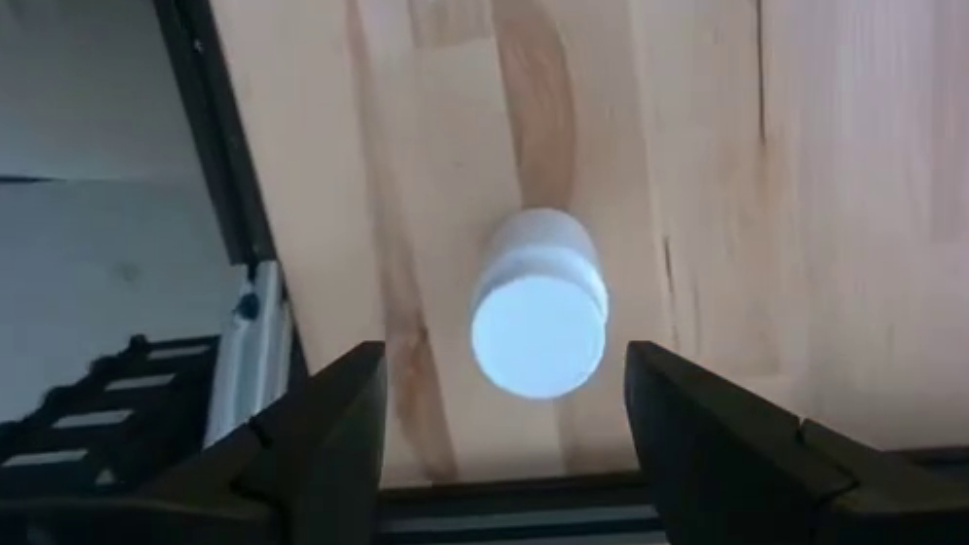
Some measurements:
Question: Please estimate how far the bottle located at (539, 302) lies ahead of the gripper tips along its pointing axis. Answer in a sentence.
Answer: Depth-wise, along the approach, the bottle located at (539, 302) lies in front of the fingers by 5.3 cm.

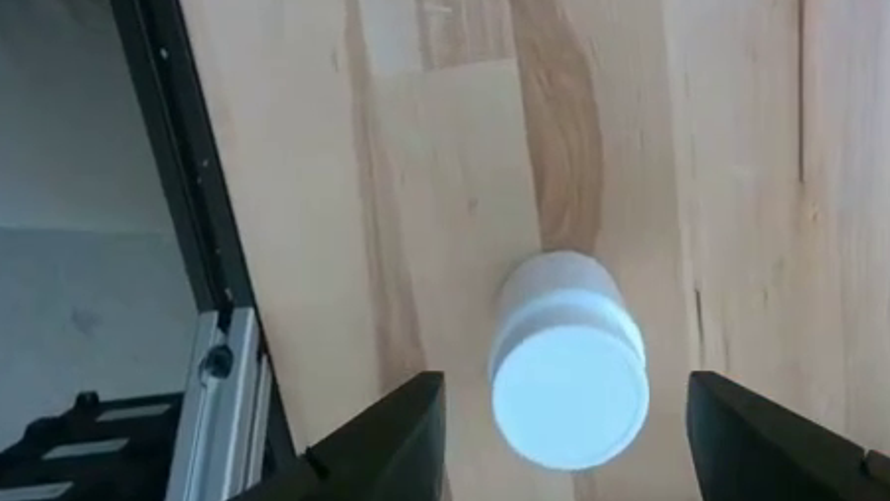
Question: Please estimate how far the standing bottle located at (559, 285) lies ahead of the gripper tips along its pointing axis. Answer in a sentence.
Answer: Depth-wise, along the approach, the standing bottle located at (559, 285) lies in front of the fingers by 6.3 cm.

